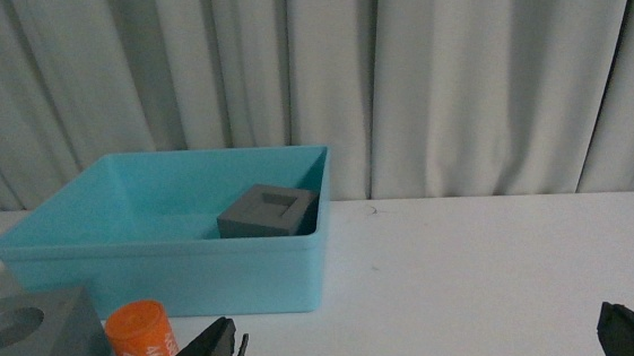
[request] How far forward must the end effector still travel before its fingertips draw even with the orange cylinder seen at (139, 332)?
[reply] 183 millimeters
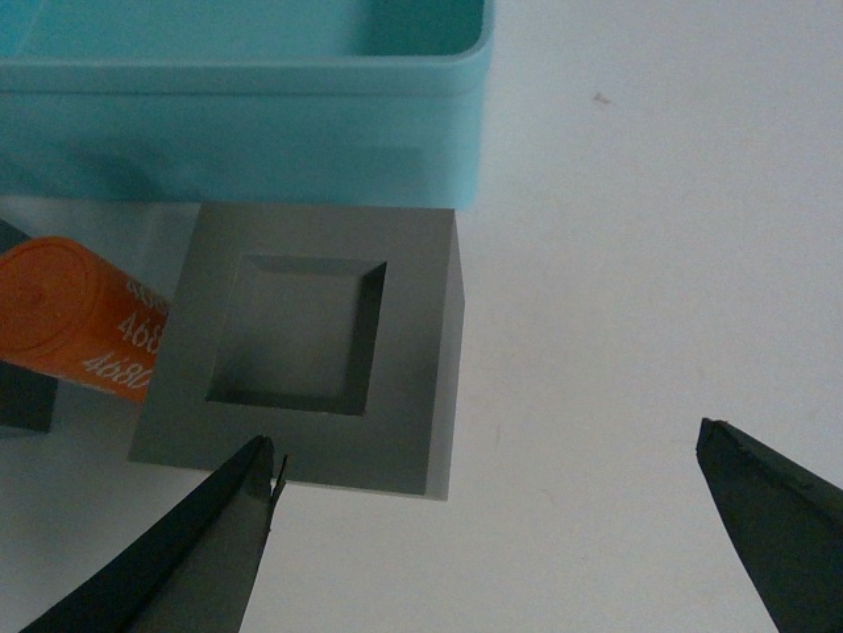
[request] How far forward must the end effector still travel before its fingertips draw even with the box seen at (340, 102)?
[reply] 124 millimeters
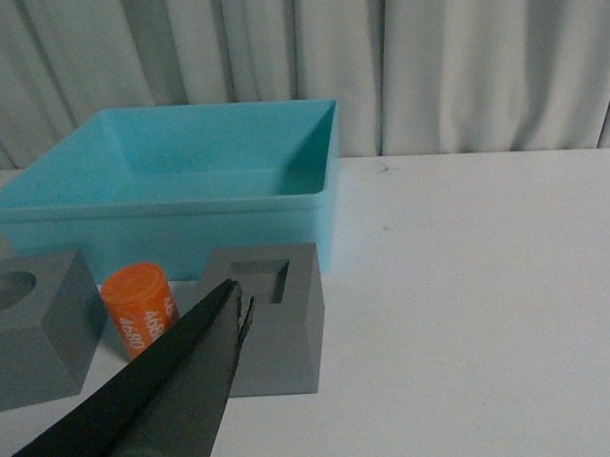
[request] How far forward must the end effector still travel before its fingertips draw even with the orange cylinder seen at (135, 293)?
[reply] 187 millimeters
